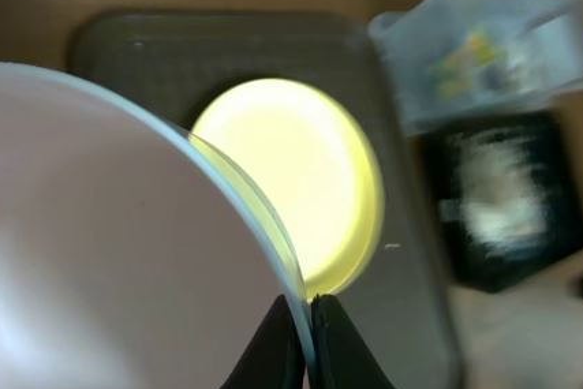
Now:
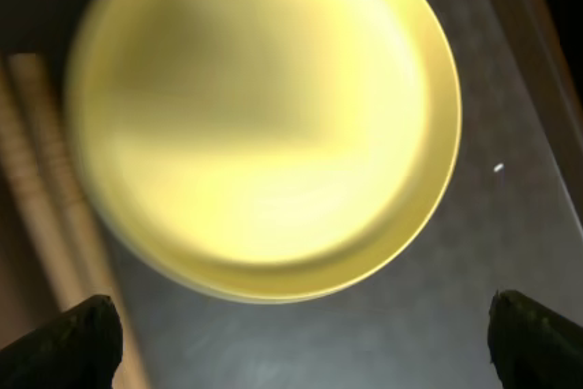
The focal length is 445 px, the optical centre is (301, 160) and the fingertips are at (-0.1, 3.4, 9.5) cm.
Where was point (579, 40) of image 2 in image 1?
[430, 181]
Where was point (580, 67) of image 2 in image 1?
[434, 195]
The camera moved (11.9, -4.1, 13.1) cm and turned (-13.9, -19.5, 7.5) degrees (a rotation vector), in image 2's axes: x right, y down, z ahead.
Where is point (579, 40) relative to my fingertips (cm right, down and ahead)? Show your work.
Same point in image 1: (430, 181)
Lens distortion: small
With the camera's turn undone = (430, 181) rotated by (13.9, 19.5, -7.5) degrees = (621, 32)
Disparity in x = 621 − 579 = 42 px
Pixels from centre = 621 − 301 = 320 px
Depth = (focal length × move right − pixels from centre × move ahead) / disparity = (445 × 11.9 − 320 × 13.1) / 42 = (5295.5 − 4192) / 42 = 1103.5 / 42 = 26.3 cm
Right of the camera ≈ 16.6 cm
Down from the camera ≈ -7.2 cm
Offset = (right, down, depth) − fingertips = (16.6, -7.2, 26.3) − (-0.1, 3.4, 9.5) = (16.7, -10.6, 16.8) cm
Is that point where the fingertips would close? no
